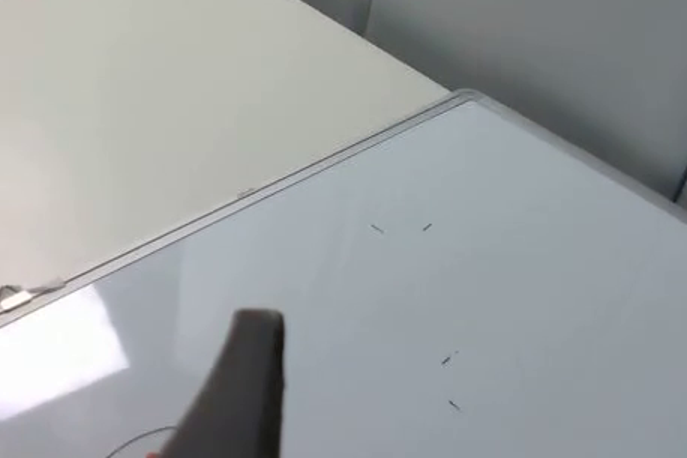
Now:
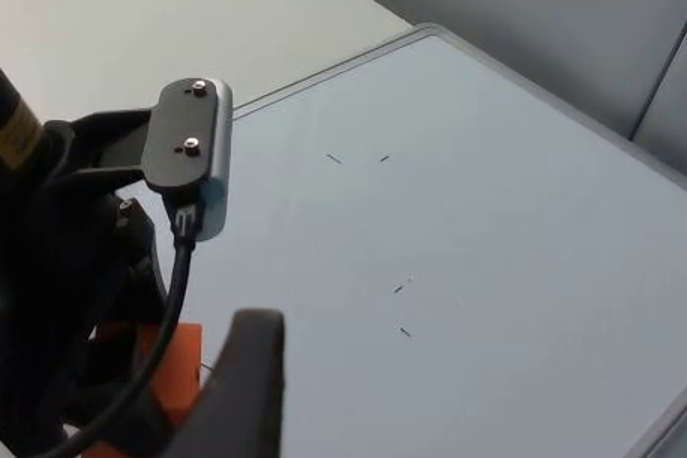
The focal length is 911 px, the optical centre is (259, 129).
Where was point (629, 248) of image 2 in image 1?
[677, 313]
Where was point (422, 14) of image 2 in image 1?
[458, 79]
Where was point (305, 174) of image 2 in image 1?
[348, 245]
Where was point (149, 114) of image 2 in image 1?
moved
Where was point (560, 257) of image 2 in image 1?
[607, 324]
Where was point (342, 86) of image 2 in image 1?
[382, 154]
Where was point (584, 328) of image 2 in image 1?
[634, 396]
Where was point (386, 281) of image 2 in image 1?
[432, 352]
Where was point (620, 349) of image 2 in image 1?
[672, 417]
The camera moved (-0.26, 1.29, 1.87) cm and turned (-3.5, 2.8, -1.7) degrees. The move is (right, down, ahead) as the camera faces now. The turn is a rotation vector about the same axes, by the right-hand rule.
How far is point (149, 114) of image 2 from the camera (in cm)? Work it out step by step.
Match in image 1: it moved, so can't triangulate
Depth by eye ≈ 37.9 cm
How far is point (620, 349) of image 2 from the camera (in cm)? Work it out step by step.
Match in image 1: (672, 417)
Lens distortion: small
With the camera's turn undone = (672, 417) rotated by (3.5, -2.8, 1.7) degrees = (605, 363)
Parallax in x = 605 - 620 = -15 px
Pixels from centre = 605 - 259 = 346 px
Depth = (focal length × move right - pixels from centre × move ahead) / parallax = (911 × (-0.26) - 346 × 1.87) / (-15) = (-236.86 - 647.02) / (-15) = -883.88 / (-15) = 58.9 cm
